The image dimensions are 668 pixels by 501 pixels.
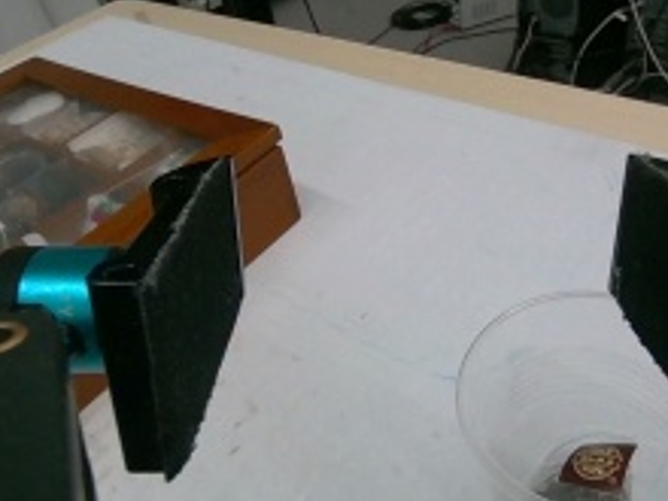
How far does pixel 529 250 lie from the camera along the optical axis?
0.336m

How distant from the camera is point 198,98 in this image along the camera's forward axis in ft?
1.751

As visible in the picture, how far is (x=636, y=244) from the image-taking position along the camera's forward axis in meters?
0.101

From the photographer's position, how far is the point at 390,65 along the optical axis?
53.8 centimetres

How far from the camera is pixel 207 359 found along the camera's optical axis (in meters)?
0.093

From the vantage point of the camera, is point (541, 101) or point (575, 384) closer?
point (575, 384)

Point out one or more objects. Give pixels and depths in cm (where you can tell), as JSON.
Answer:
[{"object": "clear cup", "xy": [590, 429]}, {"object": "small dark packet", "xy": [596, 469], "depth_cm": 20.1}]

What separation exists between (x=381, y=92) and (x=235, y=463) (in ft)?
0.996

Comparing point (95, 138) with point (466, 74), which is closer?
point (95, 138)

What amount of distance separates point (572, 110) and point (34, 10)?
6.306 ft

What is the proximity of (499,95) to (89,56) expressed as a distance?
0.403 metres

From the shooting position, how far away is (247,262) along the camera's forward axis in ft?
1.213

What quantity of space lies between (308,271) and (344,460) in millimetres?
116

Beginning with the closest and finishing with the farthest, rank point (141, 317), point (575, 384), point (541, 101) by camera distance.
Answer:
point (141, 317) < point (575, 384) < point (541, 101)

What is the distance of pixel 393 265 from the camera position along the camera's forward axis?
0.348 metres

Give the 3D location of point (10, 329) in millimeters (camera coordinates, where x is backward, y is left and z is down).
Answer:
(-73, 34, 8)

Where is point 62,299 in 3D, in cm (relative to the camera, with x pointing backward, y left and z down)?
(-8.3, 3.3, 0.6)

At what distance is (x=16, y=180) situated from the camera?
0.389 meters
